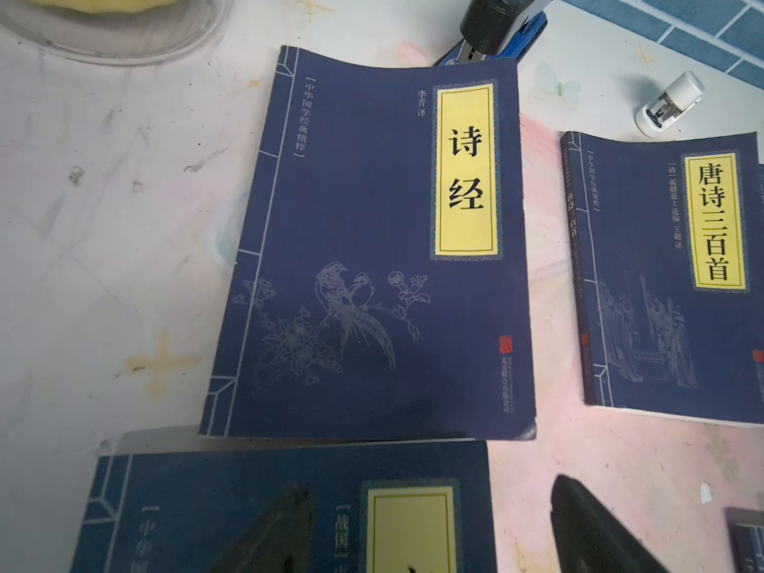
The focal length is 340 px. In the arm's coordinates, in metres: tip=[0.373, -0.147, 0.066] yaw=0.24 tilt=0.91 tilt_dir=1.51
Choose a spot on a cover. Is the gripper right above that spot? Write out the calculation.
Cover: at (377, 337)
Spot straight below the gripper: (405, 475)
Error right in the picture ≈ -0.010 m
Error up in the picture ≈ 0.049 m
Picture right, in the arm's axes = (cos(yaw), sin(yaw)) = (cos(0.24), sin(0.24)) = (0.971, 0.238)
Picture up, in the arm's axes = (-sin(yaw), cos(yaw)) = (-0.238, 0.971)
Move = error right × picture right + error up × picture up = -0.010 × (0.971, 0.238) + 0.049 × (-0.238, 0.971) = (-0.021, 0.045) m
Goal = tip + move = (0.373, -0.147) + (-0.021, 0.045) = (0.352, -0.102) m
Length of the move = √((-0.021)² + 0.045²) = 0.050 m
Lined up (within 0.02 m)? 0.050 ≥ 0.02, so no
